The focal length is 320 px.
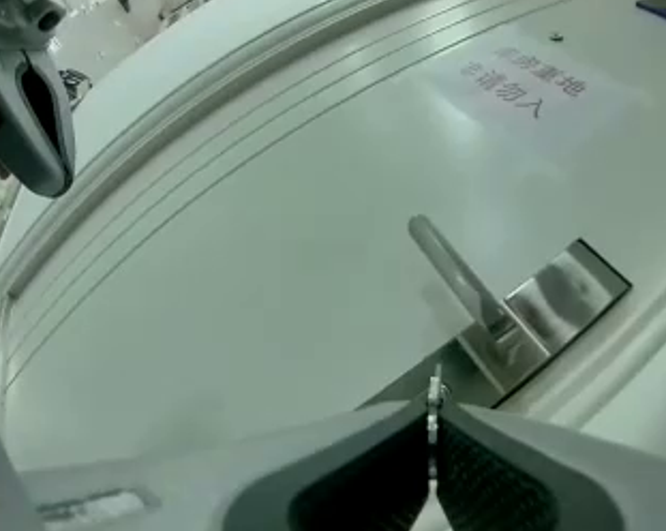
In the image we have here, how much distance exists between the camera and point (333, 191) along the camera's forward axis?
16.68 inches

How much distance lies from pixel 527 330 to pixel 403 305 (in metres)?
0.119

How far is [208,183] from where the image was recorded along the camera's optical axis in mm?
569

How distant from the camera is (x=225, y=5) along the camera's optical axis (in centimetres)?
125.5

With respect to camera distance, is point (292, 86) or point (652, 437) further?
point (292, 86)

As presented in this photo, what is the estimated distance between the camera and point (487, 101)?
1.261 feet

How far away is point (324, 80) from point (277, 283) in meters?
0.429

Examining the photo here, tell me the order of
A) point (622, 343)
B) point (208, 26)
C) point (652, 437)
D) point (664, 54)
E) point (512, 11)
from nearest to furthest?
point (652, 437), point (622, 343), point (664, 54), point (512, 11), point (208, 26)

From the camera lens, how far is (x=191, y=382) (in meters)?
0.383

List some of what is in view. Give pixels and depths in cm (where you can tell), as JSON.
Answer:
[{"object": "key", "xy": [431, 410]}, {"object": "lock plate", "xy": [562, 302], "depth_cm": 23.1}]

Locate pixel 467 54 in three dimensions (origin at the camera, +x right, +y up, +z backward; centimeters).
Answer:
(21.4, 37.0, -45.7)

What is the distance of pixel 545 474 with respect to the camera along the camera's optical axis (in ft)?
0.179

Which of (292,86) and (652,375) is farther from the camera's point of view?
(292,86)

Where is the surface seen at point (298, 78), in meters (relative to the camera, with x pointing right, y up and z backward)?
(-0.090, 0.388, -0.636)

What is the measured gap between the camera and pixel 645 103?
266mm

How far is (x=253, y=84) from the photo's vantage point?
70.9 cm

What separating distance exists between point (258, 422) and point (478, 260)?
273 mm

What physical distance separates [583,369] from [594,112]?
1.113 ft
